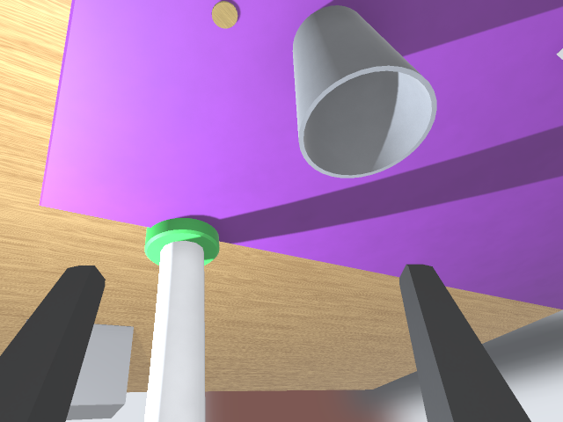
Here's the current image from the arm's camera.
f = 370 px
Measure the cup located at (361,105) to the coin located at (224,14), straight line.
12.1cm
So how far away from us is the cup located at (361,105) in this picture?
28.7cm
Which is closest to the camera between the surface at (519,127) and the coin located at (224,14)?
the coin located at (224,14)
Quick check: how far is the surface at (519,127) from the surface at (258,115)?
28.2cm
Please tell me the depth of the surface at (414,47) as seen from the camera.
30.4cm
